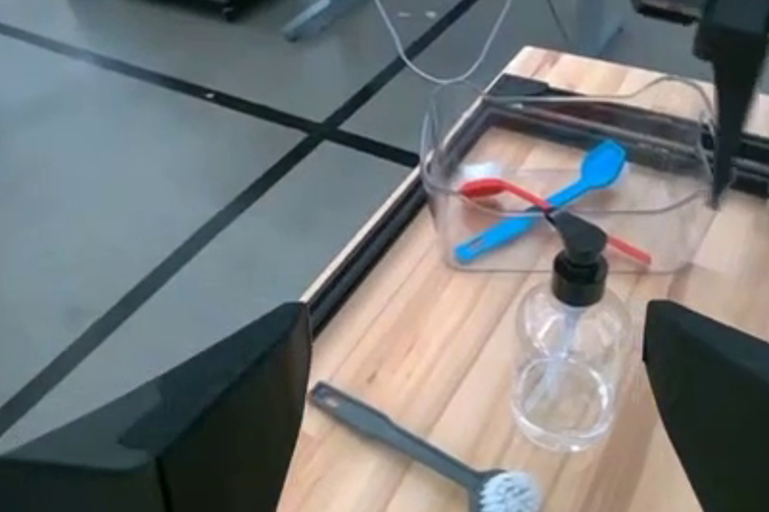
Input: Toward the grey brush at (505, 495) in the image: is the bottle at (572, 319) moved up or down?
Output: down
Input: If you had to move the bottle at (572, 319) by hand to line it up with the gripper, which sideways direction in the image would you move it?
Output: left
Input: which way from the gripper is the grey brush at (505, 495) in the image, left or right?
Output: right
